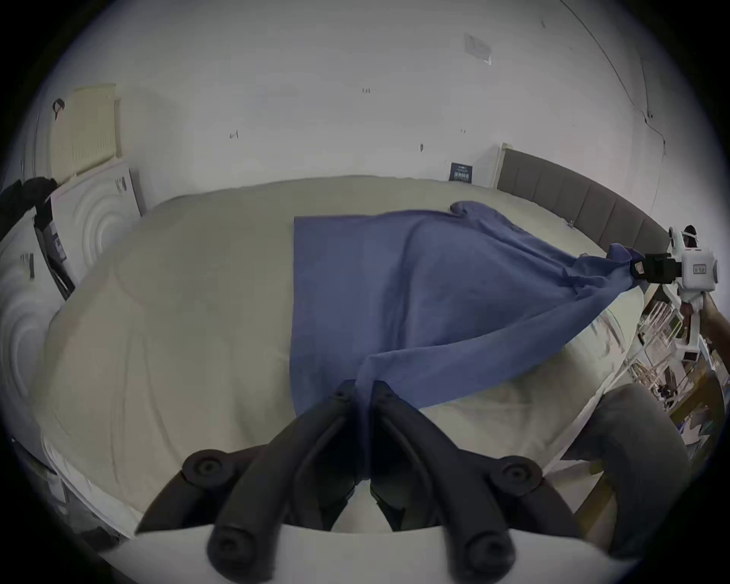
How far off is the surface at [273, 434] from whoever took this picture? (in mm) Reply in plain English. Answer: The distance between the lens and the surface at [273, 434] is 145 millimeters.
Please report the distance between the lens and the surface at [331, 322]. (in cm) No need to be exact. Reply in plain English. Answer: The surface at [331, 322] appears at a camera distance of 24 centimeters.
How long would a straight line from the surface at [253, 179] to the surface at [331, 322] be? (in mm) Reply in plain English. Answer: The surface at [331, 322] lies at a distance from the surface at [253, 179] of about 1025 millimeters.
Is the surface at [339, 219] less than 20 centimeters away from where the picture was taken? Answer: Nope
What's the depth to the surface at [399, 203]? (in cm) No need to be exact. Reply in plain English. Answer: The range from the camera to the surface at [399, 203] is 61 centimeters.
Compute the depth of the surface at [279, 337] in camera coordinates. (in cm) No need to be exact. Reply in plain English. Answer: The surface at [279, 337] lies at roughly 22 centimeters from the camera.
